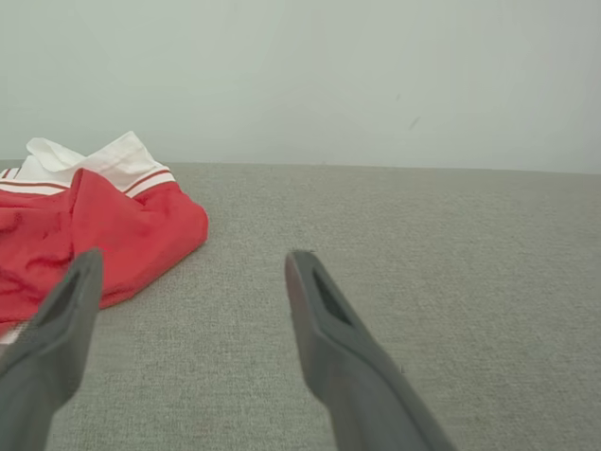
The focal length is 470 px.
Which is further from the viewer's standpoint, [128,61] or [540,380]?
[128,61]

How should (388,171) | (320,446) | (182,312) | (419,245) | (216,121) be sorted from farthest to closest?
(216,121), (388,171), (419,245), (182,312), (320,446)

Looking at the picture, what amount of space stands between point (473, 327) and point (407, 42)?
41.3cm

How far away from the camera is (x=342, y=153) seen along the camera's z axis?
0.665 metres

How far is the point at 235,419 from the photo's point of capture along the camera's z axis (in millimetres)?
223

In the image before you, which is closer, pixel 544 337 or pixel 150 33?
pixel 544 337

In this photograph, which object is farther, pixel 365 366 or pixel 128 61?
pixel 128 61

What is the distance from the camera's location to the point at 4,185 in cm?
31.8

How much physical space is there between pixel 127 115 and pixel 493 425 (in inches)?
19.85

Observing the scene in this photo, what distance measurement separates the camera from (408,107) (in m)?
0.649

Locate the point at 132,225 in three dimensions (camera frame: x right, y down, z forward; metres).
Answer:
(-0.108, 0.001, 0.285)

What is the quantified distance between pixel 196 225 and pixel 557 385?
222 mm

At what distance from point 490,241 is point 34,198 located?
1.098 ft

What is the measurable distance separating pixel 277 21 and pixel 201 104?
5.31 inches

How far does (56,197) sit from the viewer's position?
0.936 ft

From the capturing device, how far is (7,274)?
23.2 centimetres

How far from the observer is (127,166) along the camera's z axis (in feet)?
1.095

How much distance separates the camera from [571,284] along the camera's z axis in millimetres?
359

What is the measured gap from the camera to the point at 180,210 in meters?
0.311

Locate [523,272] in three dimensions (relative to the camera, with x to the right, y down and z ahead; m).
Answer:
(0.149, 0.032, 0.359)

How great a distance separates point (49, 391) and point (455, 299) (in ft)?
0.940

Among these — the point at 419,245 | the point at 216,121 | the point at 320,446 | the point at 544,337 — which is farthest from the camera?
the point at 216,121

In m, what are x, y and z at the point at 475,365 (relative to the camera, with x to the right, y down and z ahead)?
(0.092, 0.076, 0.280)
